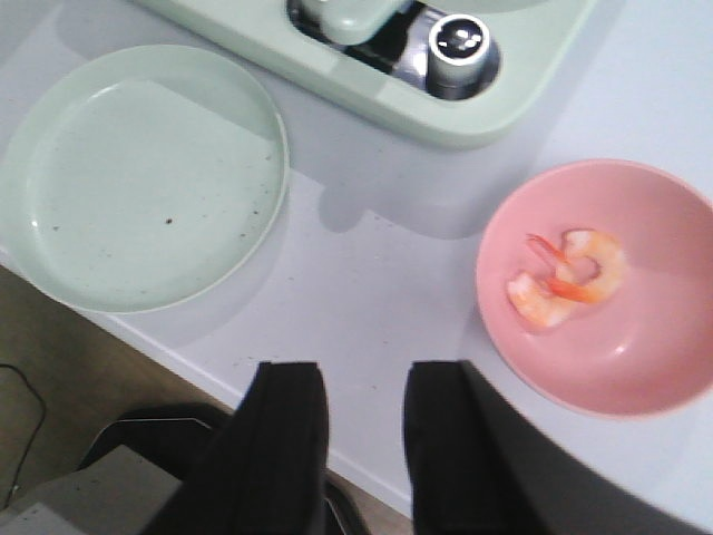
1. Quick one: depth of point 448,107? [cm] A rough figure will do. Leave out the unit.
31
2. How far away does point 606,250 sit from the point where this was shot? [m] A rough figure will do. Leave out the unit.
0.32
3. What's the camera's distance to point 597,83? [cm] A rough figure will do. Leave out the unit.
37
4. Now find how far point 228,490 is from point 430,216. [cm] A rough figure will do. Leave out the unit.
29
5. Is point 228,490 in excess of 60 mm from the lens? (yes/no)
Yes
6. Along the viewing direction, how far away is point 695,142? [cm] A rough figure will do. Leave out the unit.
36
